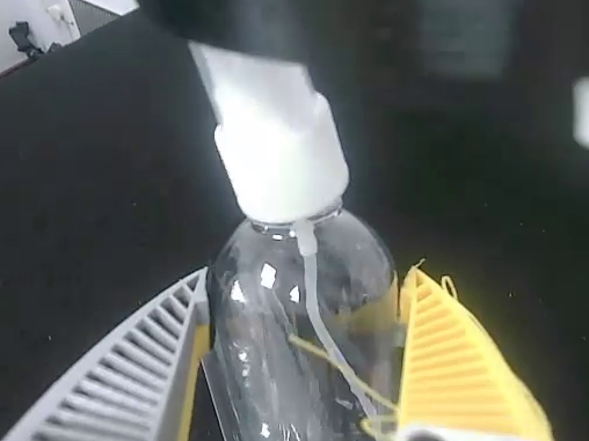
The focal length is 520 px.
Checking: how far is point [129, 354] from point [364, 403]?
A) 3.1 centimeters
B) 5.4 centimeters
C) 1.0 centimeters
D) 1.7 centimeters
B
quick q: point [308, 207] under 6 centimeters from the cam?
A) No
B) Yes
A
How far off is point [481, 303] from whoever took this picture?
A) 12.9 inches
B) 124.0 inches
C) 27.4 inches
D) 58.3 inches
A
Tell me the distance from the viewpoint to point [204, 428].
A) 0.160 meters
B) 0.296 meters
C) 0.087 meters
B
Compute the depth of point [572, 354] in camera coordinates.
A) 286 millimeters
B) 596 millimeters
A
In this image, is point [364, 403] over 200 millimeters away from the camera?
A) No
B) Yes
A
